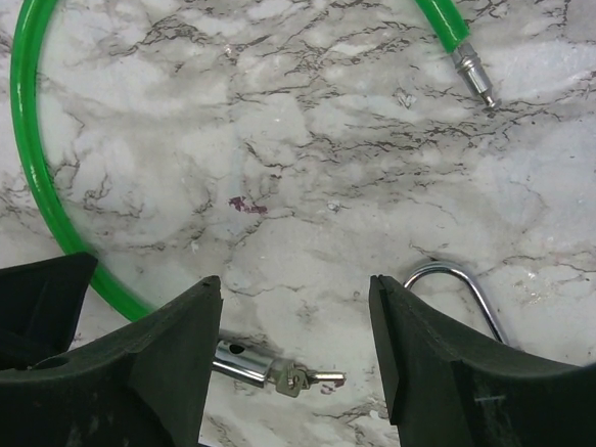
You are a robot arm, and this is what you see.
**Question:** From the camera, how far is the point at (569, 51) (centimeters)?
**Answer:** 17.6 centimeters or so.

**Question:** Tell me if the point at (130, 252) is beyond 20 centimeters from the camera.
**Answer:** yes

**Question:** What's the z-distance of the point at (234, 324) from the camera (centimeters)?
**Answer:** Roughly 27.9 centimeters.

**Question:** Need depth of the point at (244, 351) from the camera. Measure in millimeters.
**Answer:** About 277 millimeters.

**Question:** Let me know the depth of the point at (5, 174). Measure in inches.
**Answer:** The point at (5, 174) sits about 12.0 inches away.

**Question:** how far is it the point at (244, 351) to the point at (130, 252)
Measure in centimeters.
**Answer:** I'd say 10.8 centimeters.

